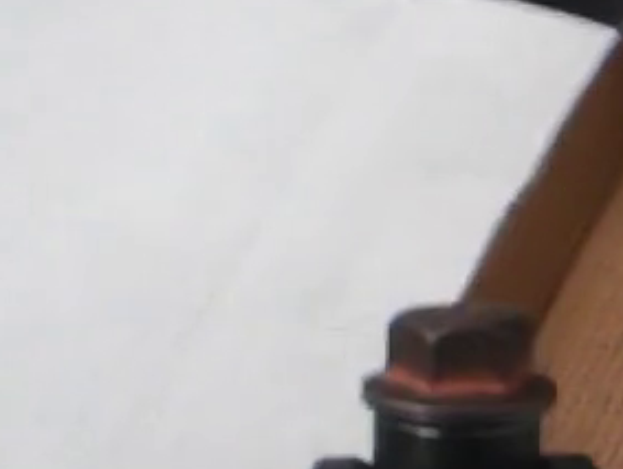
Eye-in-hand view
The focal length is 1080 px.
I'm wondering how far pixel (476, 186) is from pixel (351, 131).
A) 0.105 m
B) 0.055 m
B

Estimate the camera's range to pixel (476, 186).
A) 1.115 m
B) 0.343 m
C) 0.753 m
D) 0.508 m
B

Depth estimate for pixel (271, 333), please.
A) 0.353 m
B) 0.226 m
A

